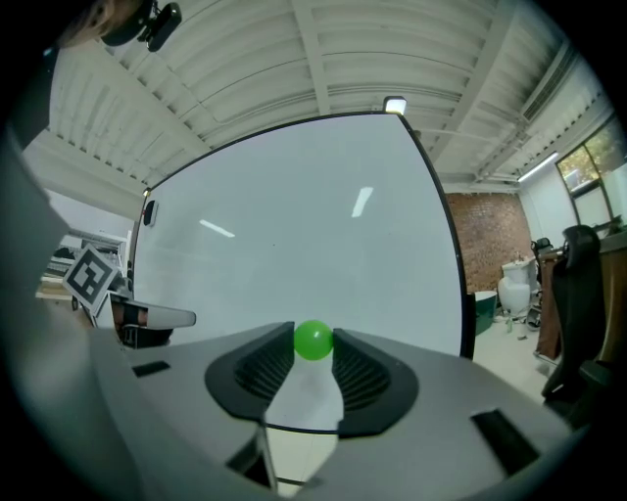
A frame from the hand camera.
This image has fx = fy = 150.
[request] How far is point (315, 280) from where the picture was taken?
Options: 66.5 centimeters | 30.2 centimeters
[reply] 30.2 centimeters
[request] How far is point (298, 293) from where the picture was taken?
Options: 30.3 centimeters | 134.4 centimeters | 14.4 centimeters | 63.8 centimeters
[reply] 30.3 centimeters
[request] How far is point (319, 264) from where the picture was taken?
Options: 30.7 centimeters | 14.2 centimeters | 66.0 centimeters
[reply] 30.7 centimeters
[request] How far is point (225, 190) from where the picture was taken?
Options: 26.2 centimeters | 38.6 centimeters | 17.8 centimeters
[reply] 38.6 centimeters
